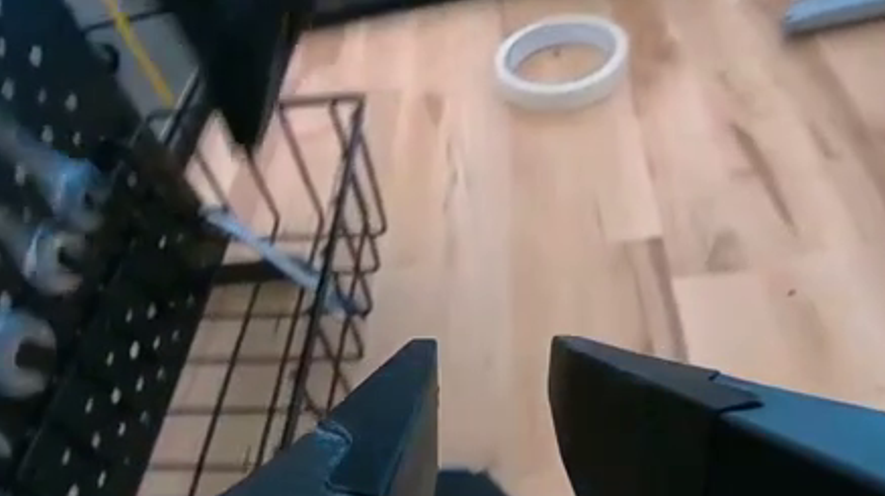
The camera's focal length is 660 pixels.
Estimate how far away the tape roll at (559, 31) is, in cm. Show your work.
True size ~ 9.8 cm
Edges: (495, 63), (624, 63)
Apparent size = 624 - 495 = 129 px
Depth = focal length * true size / apparent size = 660 * 9.8 / 129 = 50.1 cm
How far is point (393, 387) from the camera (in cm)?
8.4
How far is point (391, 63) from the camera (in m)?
0.578
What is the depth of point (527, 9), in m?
0.583
